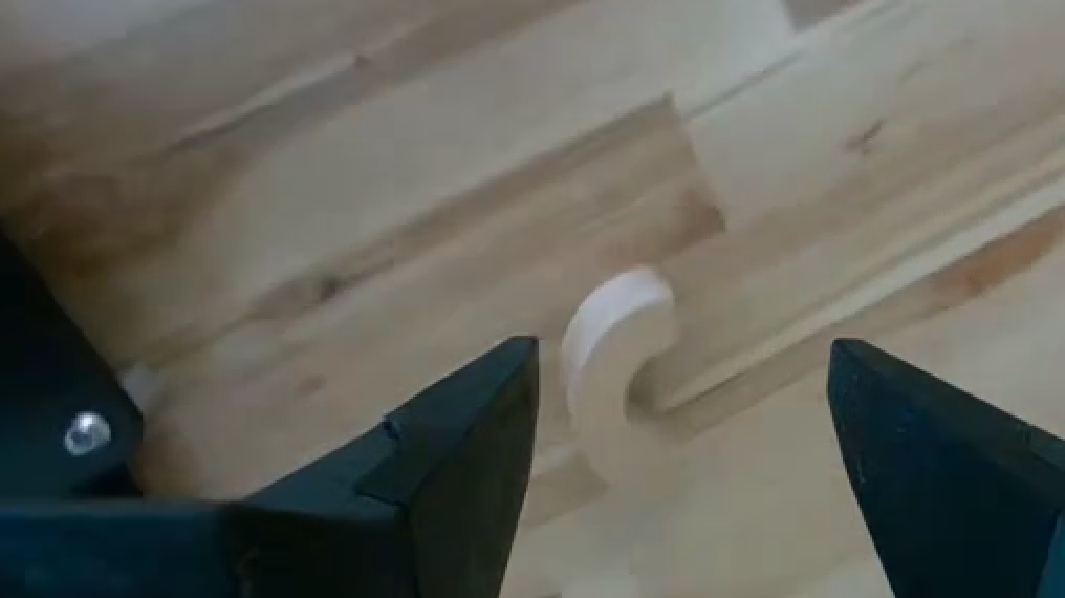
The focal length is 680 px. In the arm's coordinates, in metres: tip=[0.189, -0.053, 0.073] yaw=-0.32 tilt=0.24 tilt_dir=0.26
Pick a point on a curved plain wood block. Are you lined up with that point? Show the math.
Curved plain wood block: at (621, 332)
Where the gripper would land: (604, 252)
Gap right in the image: about 0.000 m
Gap up in the image: about -0.016 m
Image right, in the arm's axes = (cos(yaw), sin(yaw)) = (cos(-0.32), sin(-0.32)) = (0.949, -0.315)
Image up, in the arm's axes = (-sin(yaw), cos(yaw)) = (0.315, 0.949)
Move = gap right * image right + gap up * image up = 0.000 * (0.949, -0.315) + (-0.016) * (0.315, 0.949) = (-0.005, -0.015) m
Target = tip + move = (0.189, -0.053) + (-0.005, -0.015) = (0.184, -0.068) m
Length of the move = sqrt((-0.005)^2 + (-0.015)^2) = 0.016 m
Lined up (within 0.02 m)? 0.016 < 0.02, so yes
